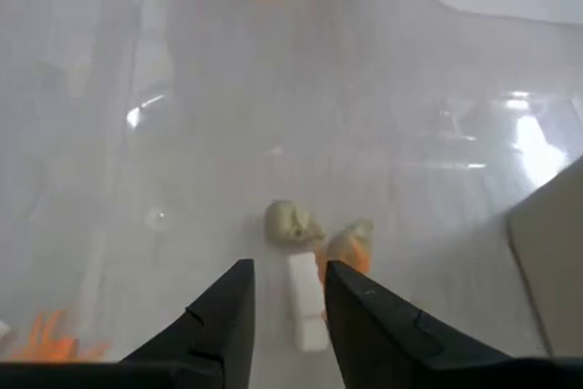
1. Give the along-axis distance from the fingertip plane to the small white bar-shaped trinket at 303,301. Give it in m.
0.031 m.
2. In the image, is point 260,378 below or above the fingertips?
Below.
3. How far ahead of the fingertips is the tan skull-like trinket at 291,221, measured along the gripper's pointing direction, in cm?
5.5 cm.
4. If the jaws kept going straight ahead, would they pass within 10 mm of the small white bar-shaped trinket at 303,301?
No.
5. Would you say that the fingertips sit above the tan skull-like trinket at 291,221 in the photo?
No.
